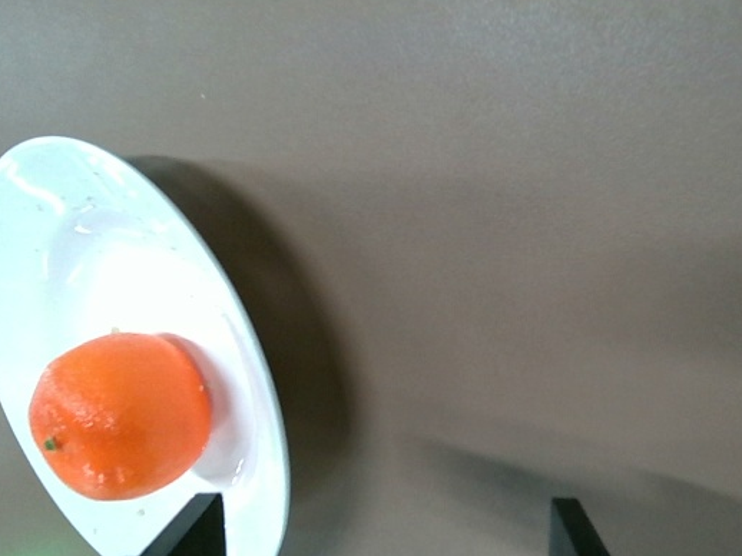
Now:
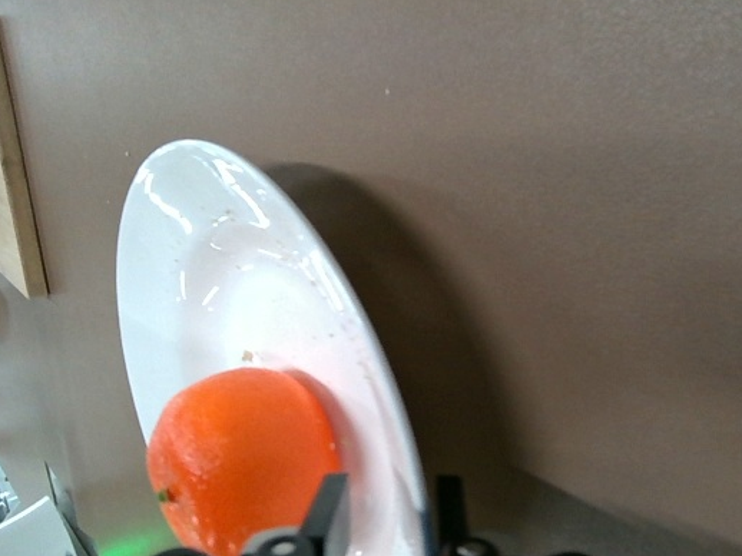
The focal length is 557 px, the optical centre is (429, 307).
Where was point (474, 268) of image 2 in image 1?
[280, 226]
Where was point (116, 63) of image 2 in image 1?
out of view
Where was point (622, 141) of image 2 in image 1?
[357, 129]
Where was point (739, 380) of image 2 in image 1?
[441, 273]
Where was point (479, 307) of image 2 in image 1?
[286, 254]
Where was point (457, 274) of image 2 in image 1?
[269, 232]
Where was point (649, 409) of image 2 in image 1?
[398, 304]
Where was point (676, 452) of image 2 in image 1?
[417, 330]
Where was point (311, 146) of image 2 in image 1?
[149, 146]
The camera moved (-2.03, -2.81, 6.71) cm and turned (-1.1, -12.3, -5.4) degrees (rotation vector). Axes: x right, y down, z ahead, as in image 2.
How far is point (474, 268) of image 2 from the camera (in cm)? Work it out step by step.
Same point in image 1: (280, 226)
Lens distortion: small
Without the rotation = (280, 226) rotated by (1.1, 12.3, 5.4) degrees = (411, 210)
Shift in x = 411 - 474 = -63 px
Pixels from centre = 411 - 429 = -18 px
Depth = (focal length * move right - pixels from centre * move ahead) / shift = (557 * (-2.03) - (-18) * 6.71) / (-63) = (-1130.71 - (-120.78)) / (-63) = -1009.93 / (-63) = 16.0 cm
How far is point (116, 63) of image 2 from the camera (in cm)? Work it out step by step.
Same point in image 1: out of view, so can't triangulate
Depth by eye ~ 28.9 cm
